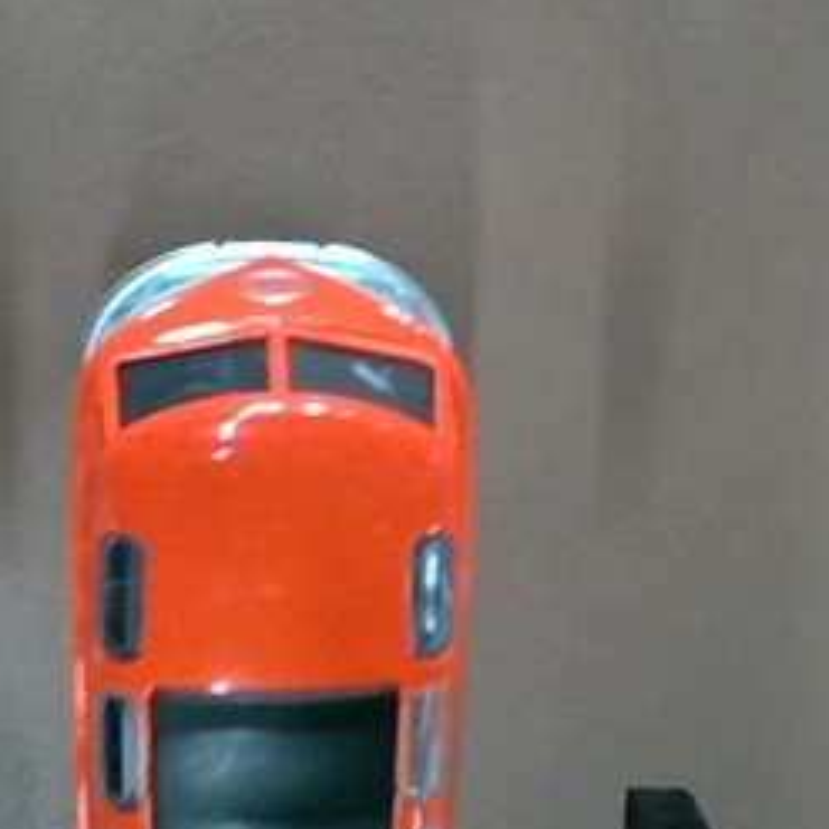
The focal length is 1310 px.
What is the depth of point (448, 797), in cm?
15.4
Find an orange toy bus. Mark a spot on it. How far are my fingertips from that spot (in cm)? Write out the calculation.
Where the fingertips would meet: at (247, 822), depth ≈ 16.4 cm
Orange toy bus: at (270, 414), depth ≈ 13.5 cm
Forward = object depth - fingertip depth = 13.5 - 16.4 = -2.9 cm
Right of the fingertips ≈ 0.4 cm
Down from the fingertips ≈ -5.3 cm
Distance = sqrt(forward^2 + right^2 + down^2) = sqrt((-2.9)^2 + 0.4^2 + (-5.3)^2) = 6.1 cm
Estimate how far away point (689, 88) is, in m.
0.179
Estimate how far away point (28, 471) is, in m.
0.180
